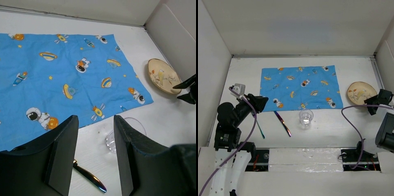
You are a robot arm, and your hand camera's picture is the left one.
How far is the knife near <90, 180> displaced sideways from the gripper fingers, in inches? left: 0.8 in
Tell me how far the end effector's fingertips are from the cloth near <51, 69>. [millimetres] 389 mm
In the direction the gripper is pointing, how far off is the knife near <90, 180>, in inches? 0.4 in
